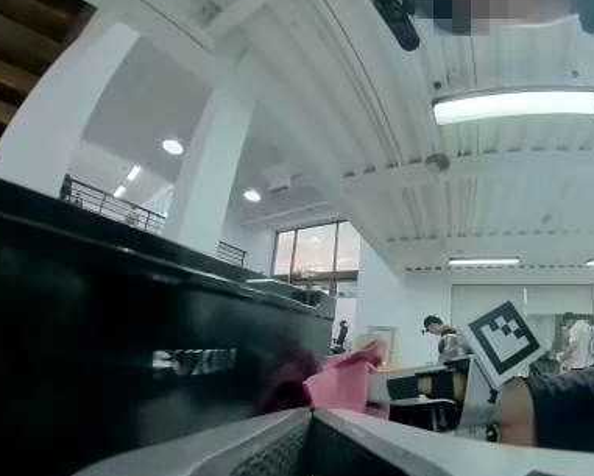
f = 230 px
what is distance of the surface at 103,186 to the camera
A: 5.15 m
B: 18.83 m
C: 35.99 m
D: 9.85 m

A

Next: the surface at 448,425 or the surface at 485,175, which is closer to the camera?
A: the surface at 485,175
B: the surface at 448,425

B

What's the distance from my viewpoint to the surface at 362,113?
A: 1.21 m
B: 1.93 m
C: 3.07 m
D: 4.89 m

B

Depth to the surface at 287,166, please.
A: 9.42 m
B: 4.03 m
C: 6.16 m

C

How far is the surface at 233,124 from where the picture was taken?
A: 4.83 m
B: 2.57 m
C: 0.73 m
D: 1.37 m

D

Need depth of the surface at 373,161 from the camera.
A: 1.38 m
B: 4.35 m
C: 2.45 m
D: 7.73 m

C

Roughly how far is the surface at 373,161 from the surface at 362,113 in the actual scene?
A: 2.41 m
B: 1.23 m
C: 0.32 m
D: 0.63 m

D

